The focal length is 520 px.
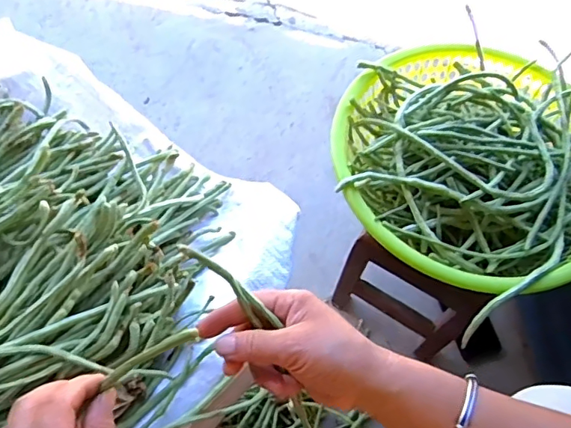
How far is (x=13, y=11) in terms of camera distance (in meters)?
1.191

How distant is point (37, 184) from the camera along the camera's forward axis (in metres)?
0.453

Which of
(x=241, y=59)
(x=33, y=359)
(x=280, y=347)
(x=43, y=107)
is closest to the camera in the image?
(x=280, y=347)

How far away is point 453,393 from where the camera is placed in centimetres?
33.5

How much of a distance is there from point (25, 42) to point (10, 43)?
19 millimetres

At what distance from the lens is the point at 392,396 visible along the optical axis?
0.329m

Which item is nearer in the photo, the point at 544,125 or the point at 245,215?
the point at 245,215

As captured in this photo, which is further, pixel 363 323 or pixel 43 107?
pixel 363 323

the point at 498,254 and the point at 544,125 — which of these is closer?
the point at 498,254

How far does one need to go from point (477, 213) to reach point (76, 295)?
43.6cm

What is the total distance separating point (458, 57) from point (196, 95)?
0.587 metres

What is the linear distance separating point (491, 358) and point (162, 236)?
59.0 cm

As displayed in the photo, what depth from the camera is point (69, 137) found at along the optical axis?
1.840ft

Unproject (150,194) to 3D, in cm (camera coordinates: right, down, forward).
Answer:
(-14.2, -1.9, 54.7)

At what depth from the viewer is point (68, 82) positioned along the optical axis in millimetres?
623

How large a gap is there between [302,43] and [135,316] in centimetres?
89.3

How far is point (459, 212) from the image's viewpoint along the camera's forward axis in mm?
596

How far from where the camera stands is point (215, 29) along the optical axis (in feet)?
3.890

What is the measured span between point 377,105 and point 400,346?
40.0 cm

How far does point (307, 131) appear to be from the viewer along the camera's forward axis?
1062 millimetres

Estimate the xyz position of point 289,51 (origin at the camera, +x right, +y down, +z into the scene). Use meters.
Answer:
(0.010, -0.360, 1.166)

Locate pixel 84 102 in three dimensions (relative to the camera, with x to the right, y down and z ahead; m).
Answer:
(-0.236, -0.132, 0.622)

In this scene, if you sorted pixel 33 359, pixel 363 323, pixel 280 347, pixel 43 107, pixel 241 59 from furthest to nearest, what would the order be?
pixel 241 59
pixel 363 323
pixel 43 107
pixel 33 359
pixel 280 347
